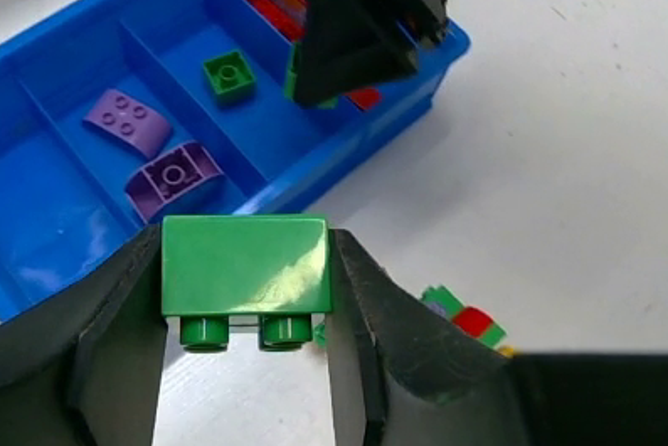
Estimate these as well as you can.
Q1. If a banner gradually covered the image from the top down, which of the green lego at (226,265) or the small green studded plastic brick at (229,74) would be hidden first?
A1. The small green studded plastic brick

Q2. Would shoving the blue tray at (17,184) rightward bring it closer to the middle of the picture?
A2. Yes

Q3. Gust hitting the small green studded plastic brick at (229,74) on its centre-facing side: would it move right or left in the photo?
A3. Left

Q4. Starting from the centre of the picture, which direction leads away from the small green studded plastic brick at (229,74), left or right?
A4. Right

